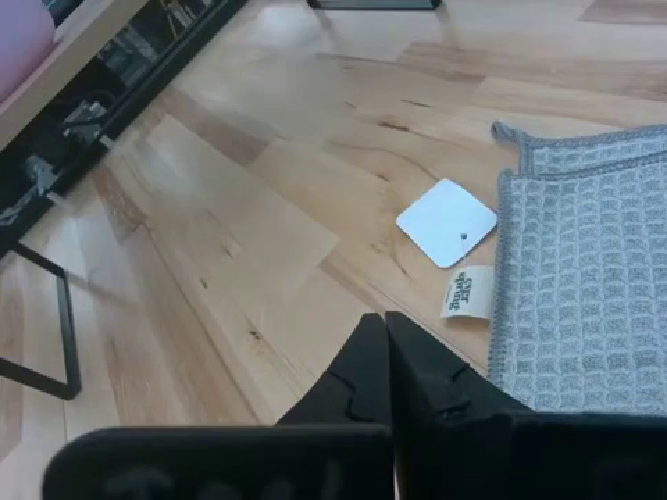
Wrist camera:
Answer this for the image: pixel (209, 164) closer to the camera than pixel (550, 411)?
Nope
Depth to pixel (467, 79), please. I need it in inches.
11.0 inches
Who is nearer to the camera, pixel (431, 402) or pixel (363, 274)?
Pixel (431, 402)
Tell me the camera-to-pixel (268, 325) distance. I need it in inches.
10.0 inches
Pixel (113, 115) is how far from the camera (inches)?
25.7 inches
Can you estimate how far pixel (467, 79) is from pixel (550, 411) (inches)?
8.2 inches
